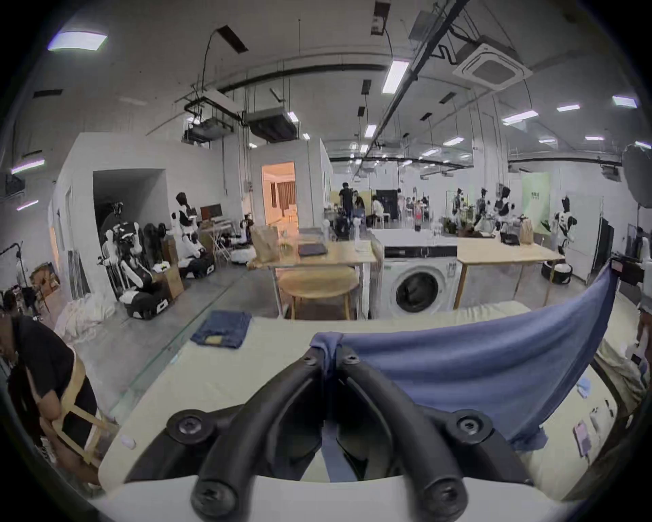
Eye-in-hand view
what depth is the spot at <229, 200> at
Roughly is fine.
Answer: about 529 centimeters
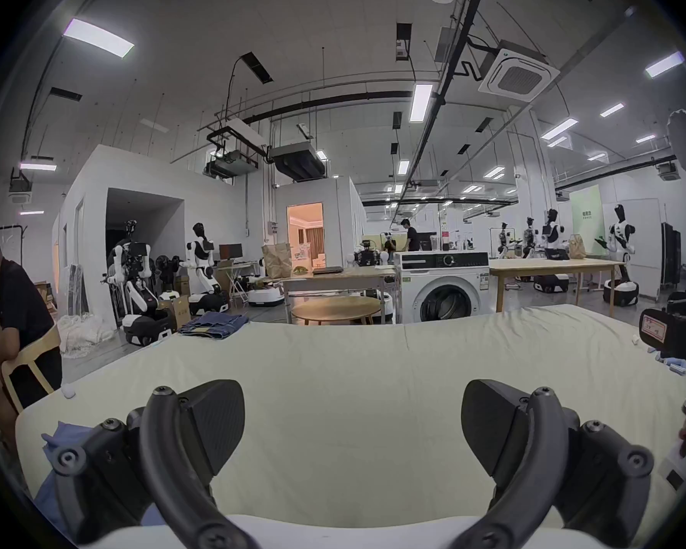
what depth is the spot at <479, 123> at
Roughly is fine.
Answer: about 543 centimeters
